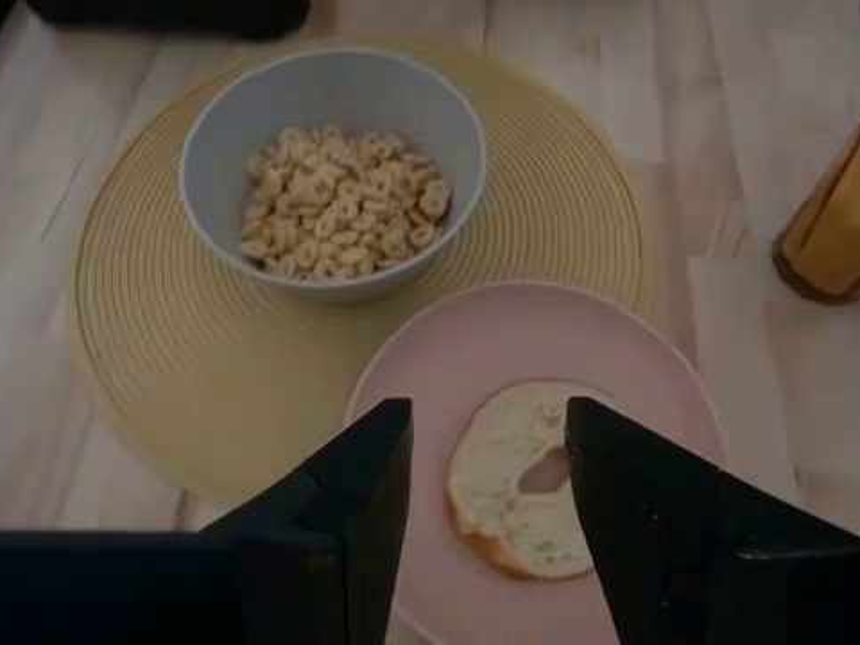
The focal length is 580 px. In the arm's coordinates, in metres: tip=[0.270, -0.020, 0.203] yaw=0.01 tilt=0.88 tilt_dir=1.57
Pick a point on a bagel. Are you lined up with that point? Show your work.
Bagel: pixel (511, 511)
Going straight down, the gripper lands at: (465, 571)
Gap right in the picture: about 0.021 m
Gap up in the picture: about 0.025 m
Picture right, in the arm's axes = (cos(yaw), sin(yaw)) = (cos(0.01), sin(0.01)) = (1.000, 0.010)
Picture up, in the arm's axes = (-sin(yaw), cos(yaw)) = (-0.010, 1.000)
Move = gap right * picture right + gap up * picture up = 0.021 * (1.000, 0.010) + 0.025 * (-0.010, 1.000) = (0.021, 0.025) m
New position = tip + move = (0.270, -0.020) + (0.021, 0.025) = (0.291, 0.005) m
Length of the move = sqrt(0.021^2 + 0.025^2) = 0.033 m
Lined up (within 0.02 m)? 0.033 >= 0.02, so no
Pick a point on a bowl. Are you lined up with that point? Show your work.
Bowl: pixel (357, 88)
Going straight down, the gripper lands at: (465, 571)
Gap right in the picture: about -0.066 m
Gap up in the picture: about 0.277 m
Picture right, in the arm's axes = (cos(yaw), sin(yaw)) = (cos(0.01), sin(0.01)) = (1.000, 0.010)
Picture up, in the arm's axes = (-sin(yaw), cos(yaw)) = (-0.010, 1.000)
Move = gap right * picture right + gap up * picture up = -0.066 * (1.000, 0.010) + 0.277 * (-0.010, 1.000) = (-0.069, 0.276) m
New position = tip + move = (0.270, -0.020) + (-0.069, 0.276) = (0.201, 0.256) m
Length of the move = sqrt((-0.069)^2 + 0.276^2) = 0.284 m
Lined up (within 0.02 m)? 0.284 >= 0.02, so no
